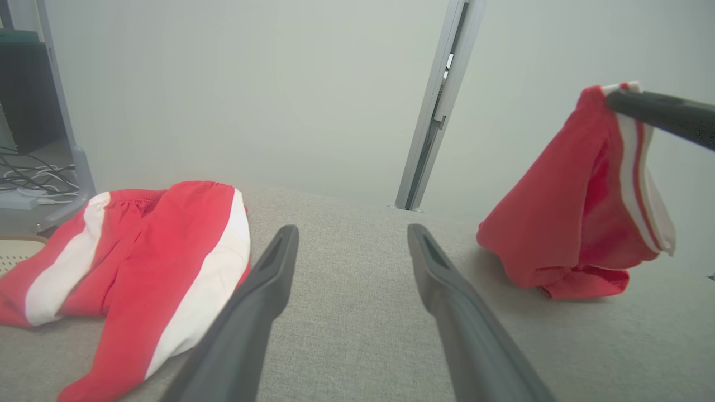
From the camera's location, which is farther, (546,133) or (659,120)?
(546,133)

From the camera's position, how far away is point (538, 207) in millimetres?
212

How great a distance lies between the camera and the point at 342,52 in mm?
616

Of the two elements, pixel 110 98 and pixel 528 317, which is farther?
pixel 110 98

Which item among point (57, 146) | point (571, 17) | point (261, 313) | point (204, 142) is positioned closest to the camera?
point (261, 313)

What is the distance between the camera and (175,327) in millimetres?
188

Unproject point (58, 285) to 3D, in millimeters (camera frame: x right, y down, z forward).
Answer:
(-224, 55, 194)

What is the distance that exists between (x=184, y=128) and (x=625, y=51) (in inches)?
42.39

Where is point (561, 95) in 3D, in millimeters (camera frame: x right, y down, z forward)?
(477, -275, 625)

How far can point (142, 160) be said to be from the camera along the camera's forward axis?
77.9 centimetres

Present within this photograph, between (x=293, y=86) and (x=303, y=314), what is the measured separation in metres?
0.583

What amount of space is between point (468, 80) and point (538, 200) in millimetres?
531

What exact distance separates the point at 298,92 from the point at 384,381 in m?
0.644

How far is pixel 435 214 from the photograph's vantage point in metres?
0.803

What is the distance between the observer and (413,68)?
0.622 m

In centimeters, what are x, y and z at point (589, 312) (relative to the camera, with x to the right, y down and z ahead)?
(26.1, 11.3, 29.8)

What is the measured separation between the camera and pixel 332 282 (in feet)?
0.911

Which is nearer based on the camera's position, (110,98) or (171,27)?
(171,27)

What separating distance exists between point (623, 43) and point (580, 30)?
0.105 metres

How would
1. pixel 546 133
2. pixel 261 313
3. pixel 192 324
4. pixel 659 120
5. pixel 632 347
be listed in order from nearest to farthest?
pixel 261 313, pixel 659 120, pixel 192 324, pixel 632 347, pixel 546 133

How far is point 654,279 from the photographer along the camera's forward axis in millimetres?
411

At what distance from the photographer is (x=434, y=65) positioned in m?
0.617

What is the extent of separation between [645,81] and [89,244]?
1.015m
